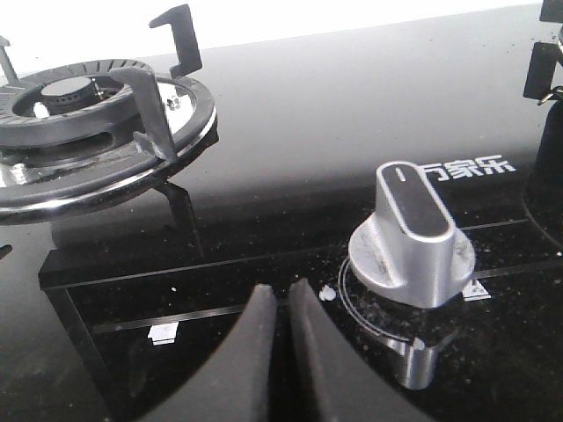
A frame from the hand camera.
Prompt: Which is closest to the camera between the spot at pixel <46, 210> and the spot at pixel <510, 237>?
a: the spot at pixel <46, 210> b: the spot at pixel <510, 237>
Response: b

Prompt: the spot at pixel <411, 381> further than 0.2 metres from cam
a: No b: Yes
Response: a

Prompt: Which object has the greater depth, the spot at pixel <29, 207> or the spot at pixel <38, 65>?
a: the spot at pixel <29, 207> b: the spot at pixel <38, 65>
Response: b

